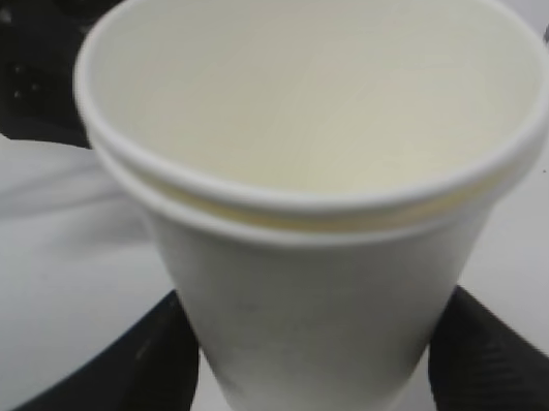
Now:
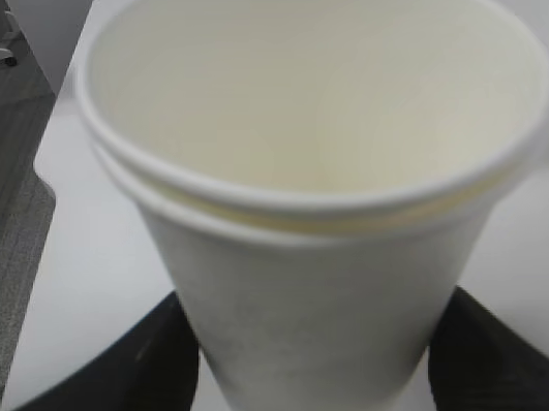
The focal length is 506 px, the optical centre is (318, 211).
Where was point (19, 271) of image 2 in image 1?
out of view
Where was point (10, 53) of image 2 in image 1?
out of view
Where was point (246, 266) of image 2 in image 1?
moved
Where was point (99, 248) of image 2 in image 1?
out of view
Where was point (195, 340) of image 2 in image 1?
on the gripper
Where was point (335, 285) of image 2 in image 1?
moved
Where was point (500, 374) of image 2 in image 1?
on the gripper
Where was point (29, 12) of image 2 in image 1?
out of view
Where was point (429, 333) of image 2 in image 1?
on the gripper
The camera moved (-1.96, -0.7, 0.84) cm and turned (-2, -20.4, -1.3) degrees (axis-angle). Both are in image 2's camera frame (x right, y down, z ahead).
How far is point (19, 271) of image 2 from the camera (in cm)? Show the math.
Match in image 1: out of view, so can't triangulate
Estimated depth ≈ 124.1 cm
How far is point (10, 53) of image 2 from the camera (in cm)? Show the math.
Match in image 1: out of view, so can't triangulate
Estimated depth ≈ 212.5 cm
